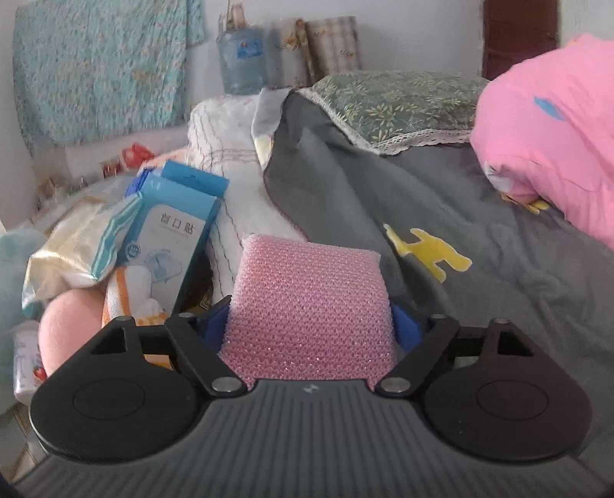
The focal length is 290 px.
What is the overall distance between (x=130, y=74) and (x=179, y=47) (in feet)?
1.063

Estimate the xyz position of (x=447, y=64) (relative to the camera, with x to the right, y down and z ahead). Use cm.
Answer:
(104.5, -132.7, 173.1)

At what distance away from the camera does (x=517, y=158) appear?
0.828 ft

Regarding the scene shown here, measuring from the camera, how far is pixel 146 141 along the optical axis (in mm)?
1434

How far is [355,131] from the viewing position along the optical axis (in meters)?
0.372

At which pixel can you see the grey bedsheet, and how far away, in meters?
(480, 307), 0.175 meters

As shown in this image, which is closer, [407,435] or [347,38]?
[407,435]

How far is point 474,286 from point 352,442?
0.191 metres

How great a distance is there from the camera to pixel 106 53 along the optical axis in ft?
3.463

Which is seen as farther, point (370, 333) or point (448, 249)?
point (448, 249)

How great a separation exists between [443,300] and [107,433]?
7.76 inches

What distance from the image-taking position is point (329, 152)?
341 millimetres

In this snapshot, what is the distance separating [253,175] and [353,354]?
0.751 ft

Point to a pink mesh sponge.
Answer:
(309, 303)

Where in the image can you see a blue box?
(175,234)

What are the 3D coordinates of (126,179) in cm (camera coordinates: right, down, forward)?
(-40.7, -12.7, 52.5)

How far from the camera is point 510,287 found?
0.187 m

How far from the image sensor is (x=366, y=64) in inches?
61.80

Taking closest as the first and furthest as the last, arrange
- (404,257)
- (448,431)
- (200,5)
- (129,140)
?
(448,431), (404,257), (200,5), (129,140)

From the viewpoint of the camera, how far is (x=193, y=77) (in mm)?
1356
